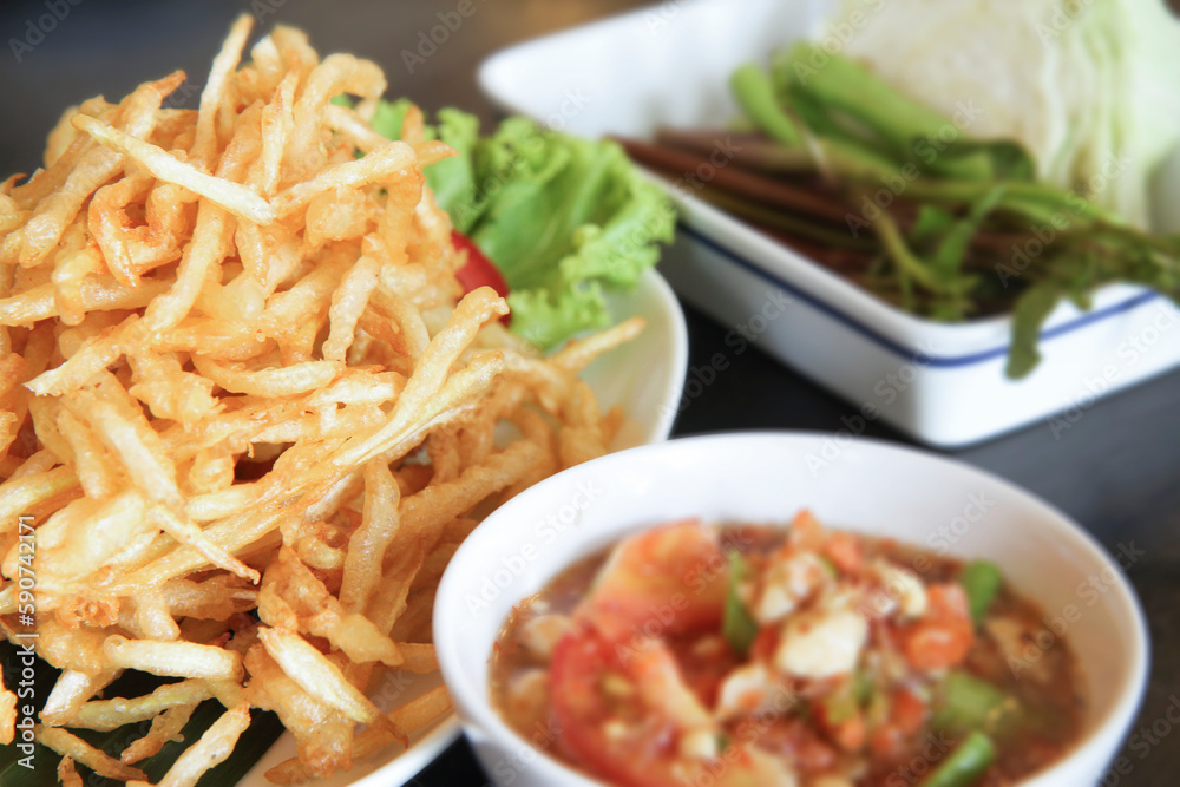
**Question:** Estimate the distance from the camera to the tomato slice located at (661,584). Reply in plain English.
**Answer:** Looks like 288 mm.

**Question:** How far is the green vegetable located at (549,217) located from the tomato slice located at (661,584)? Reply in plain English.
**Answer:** It's about 158 mm.

